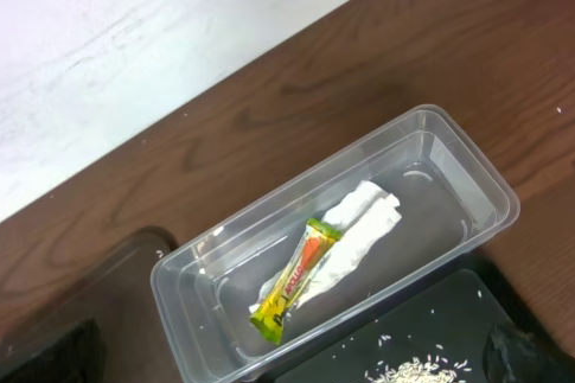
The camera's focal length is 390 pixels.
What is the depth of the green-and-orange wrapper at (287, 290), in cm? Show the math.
True size ≈ 13.8 cm
Endpoints: (262, 334), (327, 222)
Size in the image = √((327 - 262)² + (334 - 222)²) = 129 px
Depth = focal length × true size / size in the image = 390 × 13.8 / 129 = 41.7 cm
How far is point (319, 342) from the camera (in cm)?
41.2
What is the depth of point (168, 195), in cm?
52.0
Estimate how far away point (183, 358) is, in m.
0.340
